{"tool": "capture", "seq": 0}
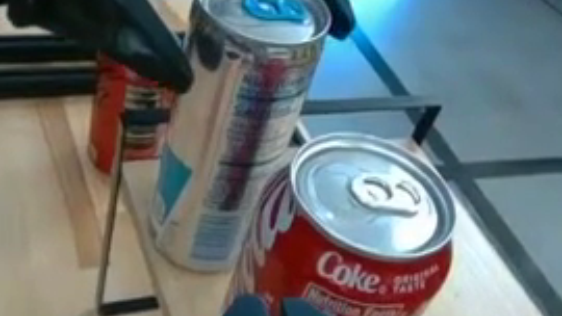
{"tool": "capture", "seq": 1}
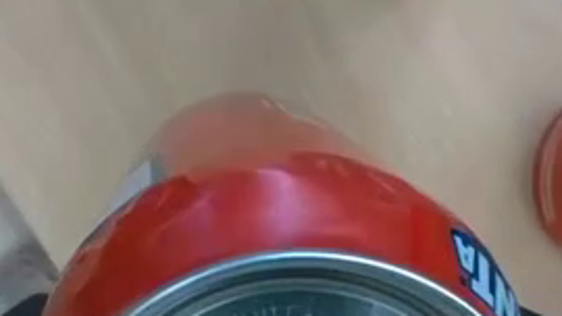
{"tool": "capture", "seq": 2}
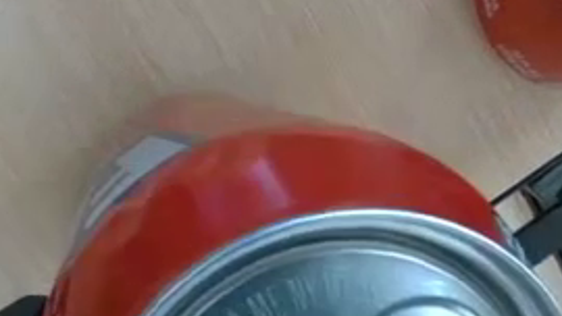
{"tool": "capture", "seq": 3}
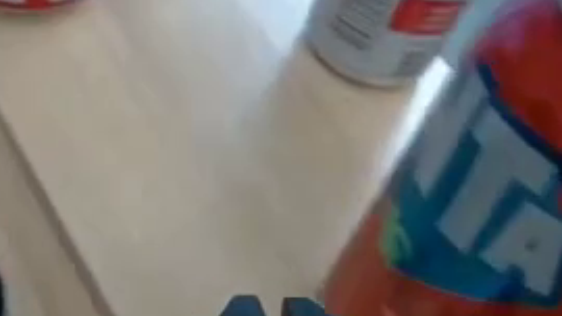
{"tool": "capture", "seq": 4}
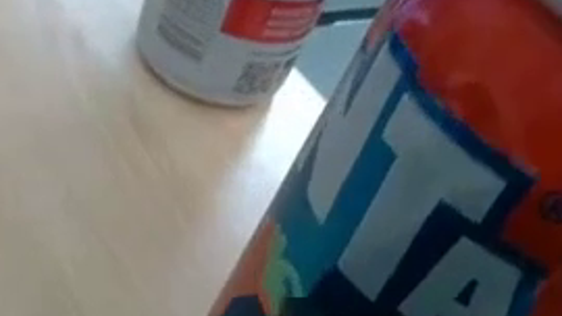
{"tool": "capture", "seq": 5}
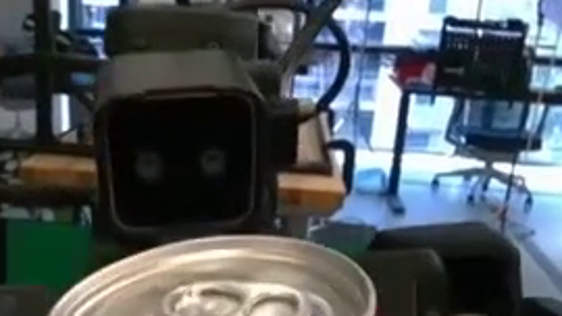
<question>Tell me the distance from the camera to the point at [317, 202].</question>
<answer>approx. 158.2 centimetres</answer>
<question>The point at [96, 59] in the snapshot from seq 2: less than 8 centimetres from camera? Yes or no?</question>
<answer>no</answer>
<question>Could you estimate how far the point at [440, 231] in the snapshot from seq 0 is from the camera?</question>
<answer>approx. 21.3 centimetres</answer>
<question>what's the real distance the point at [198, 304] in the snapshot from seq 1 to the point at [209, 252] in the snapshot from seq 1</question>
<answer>approx. 0.6 centimetres</answer>
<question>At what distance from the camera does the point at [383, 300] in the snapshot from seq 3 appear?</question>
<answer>approx. 15.9 centimetres</answer>
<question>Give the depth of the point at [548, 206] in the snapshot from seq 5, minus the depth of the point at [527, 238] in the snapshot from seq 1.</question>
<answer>418.0 centimetres</answer>
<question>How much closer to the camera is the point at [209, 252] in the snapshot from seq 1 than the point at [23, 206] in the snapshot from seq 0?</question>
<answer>44.8 centimetres</answer>
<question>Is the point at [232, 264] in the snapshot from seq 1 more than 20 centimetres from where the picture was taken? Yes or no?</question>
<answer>no</answer>
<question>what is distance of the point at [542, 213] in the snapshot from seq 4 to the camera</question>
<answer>approx. 8.1 centimetres</answer>
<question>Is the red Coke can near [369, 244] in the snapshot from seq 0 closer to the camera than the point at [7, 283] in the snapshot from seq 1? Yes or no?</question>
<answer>yes</answer>
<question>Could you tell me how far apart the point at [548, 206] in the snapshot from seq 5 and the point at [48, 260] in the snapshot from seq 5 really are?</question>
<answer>approx. 360.4 centimetres</answer>
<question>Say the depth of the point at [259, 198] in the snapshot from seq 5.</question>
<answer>approx. 20.2 centimetres</answer>
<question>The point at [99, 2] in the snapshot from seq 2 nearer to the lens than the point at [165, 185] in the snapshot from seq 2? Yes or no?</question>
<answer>no</answer>
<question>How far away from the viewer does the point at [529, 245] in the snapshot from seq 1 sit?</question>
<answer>approx. 24.6 centimetres</answer>
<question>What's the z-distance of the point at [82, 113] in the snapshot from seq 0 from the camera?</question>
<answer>approx. 62.3 centimetres</answer>
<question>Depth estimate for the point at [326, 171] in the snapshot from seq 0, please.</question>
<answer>approx. 21.9 centimetres</answer>
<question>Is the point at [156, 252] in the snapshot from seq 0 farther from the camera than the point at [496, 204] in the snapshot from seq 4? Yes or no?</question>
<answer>yes</answer>
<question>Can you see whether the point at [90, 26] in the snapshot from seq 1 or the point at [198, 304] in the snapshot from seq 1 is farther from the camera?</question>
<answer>the point at [90, 26] in the snapshot from seq 1</answer>
